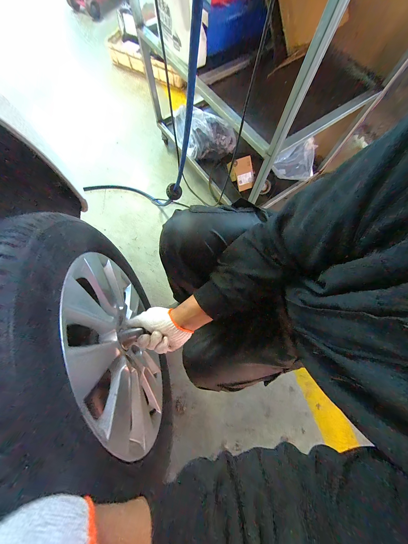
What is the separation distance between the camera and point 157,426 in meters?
0.409

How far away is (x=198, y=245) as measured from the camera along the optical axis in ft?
1.258

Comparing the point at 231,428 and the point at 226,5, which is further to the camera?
the point at 231,428

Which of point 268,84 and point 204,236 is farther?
point 268,84

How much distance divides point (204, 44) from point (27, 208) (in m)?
0.781

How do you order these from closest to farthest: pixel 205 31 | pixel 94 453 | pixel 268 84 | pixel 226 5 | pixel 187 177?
pixel 94 453 < pixel 226 5 < pixel 205 31 < pixel 268 84 < pixel 187 177

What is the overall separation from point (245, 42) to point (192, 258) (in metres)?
0.796

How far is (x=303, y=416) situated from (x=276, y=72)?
135.1 cm

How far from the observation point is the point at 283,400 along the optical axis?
78.7 cm

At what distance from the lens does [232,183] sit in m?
0.981

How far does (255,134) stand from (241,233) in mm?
399

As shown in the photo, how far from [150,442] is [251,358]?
277 millimetres

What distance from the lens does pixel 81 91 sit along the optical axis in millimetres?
1456

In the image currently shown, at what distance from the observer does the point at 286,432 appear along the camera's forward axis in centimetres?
75.2

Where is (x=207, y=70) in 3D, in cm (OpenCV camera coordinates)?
(1.2, -76.9, 69.5)

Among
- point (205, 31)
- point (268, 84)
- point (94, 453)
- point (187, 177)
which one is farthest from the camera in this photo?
point (187, 177)

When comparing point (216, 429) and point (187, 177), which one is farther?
point (187, 177)

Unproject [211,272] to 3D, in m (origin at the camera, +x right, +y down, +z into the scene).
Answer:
(0.015, 0.001, 0.394)

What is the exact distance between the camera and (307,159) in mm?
921

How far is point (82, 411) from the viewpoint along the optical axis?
0.231 m

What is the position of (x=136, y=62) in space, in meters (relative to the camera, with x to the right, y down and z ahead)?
(-0.469, -1.448, 1.257)

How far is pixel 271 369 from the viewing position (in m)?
0.472

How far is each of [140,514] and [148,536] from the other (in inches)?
0.61
